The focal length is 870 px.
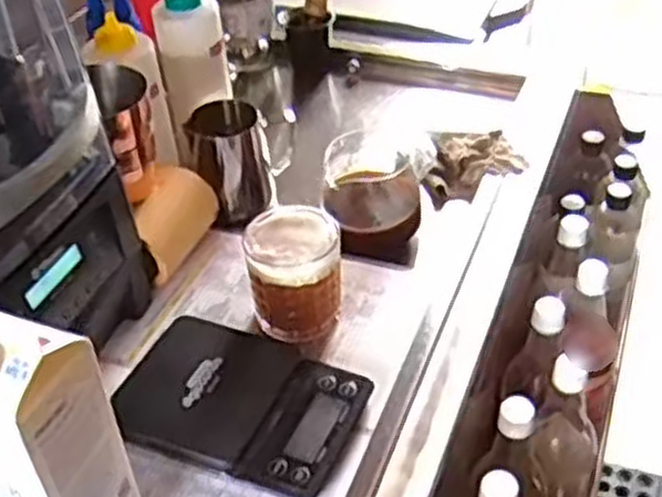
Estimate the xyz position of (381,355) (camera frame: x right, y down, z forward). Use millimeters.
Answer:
(44, 93, 753)

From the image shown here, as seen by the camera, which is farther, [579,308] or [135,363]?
[579,308]

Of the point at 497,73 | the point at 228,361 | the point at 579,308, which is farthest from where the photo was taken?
the point at 497,73

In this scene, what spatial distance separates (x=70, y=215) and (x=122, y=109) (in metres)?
0.146

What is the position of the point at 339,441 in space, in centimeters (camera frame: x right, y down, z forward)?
(0.7, 14.9, 67.8)

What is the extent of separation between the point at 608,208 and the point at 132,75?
1.903 ft

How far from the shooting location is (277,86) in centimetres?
121.0

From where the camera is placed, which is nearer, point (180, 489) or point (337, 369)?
point (180, 489)

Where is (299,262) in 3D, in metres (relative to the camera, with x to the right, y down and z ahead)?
(-0.026, 0.012, 0.734)

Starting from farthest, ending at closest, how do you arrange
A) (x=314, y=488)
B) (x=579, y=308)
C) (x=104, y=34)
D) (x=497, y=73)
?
(x=497, y=73)
(x=579, y=308)
(x=104, y=34)
(x=314, y=488)

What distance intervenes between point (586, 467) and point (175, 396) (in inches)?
16.30

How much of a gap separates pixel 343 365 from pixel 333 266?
8.7 cm

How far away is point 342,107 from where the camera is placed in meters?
1.186

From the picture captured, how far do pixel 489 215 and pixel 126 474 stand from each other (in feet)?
1.559

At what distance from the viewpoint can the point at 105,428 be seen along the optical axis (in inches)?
22.31

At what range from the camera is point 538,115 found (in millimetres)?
1036

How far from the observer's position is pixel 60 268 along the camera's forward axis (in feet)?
2.250

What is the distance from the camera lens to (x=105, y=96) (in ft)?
2.563

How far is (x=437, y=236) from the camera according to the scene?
0.913 meters

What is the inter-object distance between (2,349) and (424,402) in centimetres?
35.2

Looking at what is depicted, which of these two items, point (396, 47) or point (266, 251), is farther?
point (396, 47)

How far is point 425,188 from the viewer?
94.8 centimetres

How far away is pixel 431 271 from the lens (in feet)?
2.794
